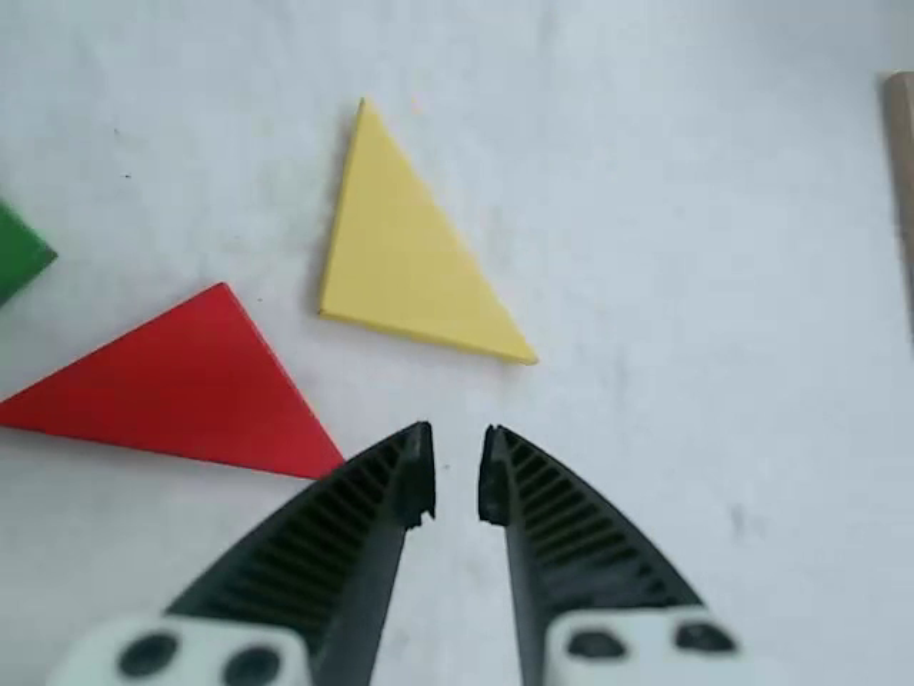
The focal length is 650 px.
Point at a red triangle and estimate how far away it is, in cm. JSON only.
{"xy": [186, 385], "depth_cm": 17.0}
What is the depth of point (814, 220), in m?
0.258
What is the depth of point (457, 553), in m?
0.199
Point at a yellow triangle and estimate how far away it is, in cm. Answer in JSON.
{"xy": [409, 256], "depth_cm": 19.2}
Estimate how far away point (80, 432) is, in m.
0.162
